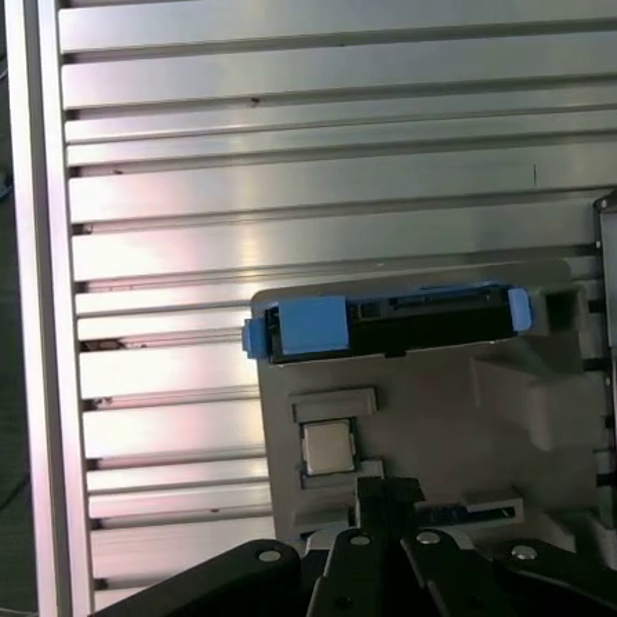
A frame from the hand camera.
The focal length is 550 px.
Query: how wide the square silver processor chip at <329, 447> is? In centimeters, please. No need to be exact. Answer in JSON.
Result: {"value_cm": 3}
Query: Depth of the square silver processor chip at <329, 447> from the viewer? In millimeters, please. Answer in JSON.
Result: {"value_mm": 353}
